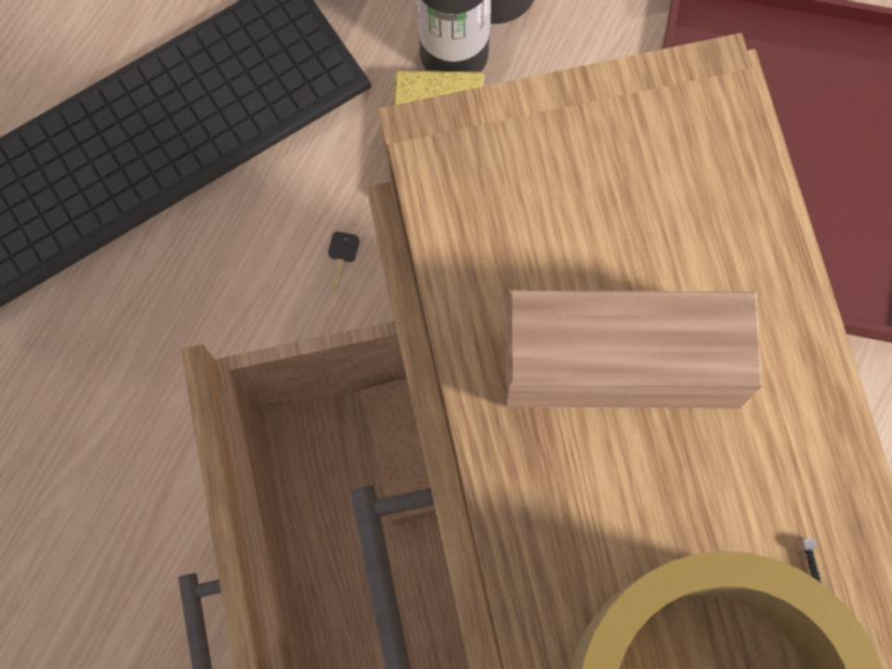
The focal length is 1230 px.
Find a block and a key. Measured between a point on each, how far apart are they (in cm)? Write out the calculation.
Block: at (632, 348), depth ~ 43.1 cm
Key: at (342, 253), depth ~ 102.0 cm
Gap across the image ~ 16.7 cm
Depth gap = 102.0 - 43.1 = 58.9 cm
Distance = sqrt(gap across the image**2 + depth gap**2) = sqrt(16.7**2 + 58.9**2) = 61.2 cm
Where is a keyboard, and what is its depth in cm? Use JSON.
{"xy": [163, 131], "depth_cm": 103.7}
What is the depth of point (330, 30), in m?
1.06
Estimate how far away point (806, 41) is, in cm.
106.5
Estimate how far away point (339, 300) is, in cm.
101.2
